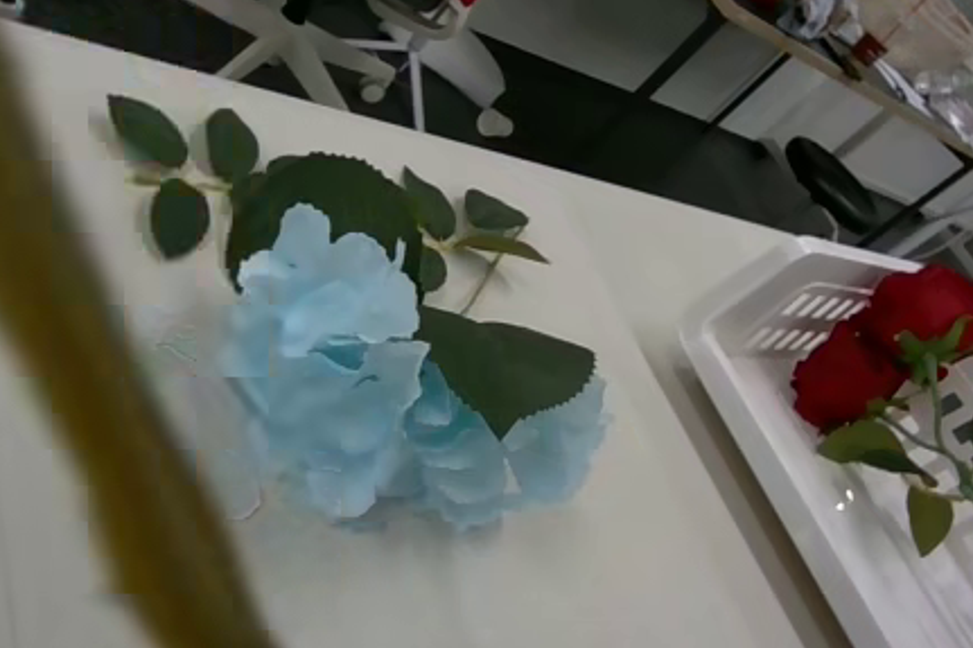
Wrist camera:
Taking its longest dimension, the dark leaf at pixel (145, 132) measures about 47 mm.
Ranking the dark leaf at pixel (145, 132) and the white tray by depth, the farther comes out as the white tray.
